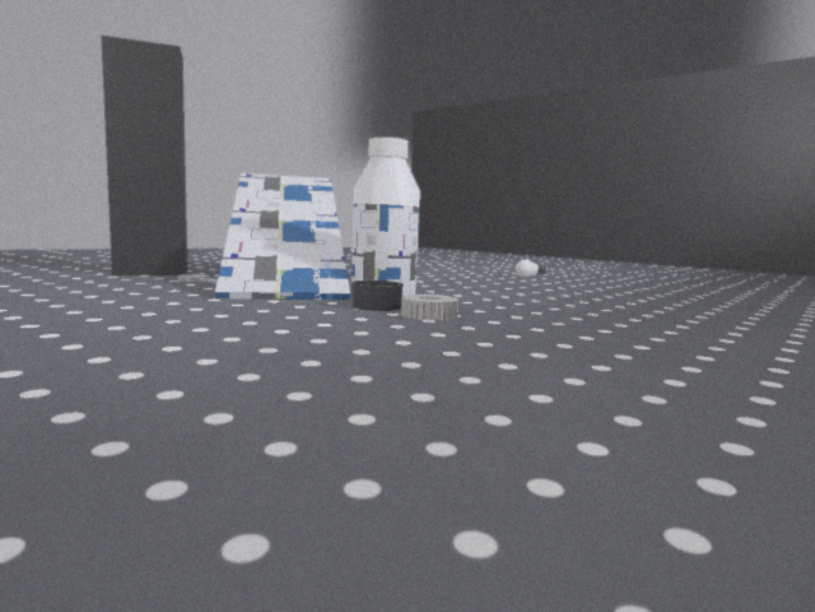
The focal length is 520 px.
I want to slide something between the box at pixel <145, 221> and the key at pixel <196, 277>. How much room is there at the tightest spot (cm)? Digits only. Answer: 2.5
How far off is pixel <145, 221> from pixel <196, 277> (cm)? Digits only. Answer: 8.2
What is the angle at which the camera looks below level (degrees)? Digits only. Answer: 9
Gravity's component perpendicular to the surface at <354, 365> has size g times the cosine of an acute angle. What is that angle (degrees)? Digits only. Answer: 0
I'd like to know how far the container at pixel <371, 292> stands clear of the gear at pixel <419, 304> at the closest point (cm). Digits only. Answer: 0.9
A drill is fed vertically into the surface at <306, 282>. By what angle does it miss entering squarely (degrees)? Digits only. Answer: 25
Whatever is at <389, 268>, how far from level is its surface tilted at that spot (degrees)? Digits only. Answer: 90
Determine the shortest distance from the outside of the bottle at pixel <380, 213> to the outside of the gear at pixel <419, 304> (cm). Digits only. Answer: 4.7
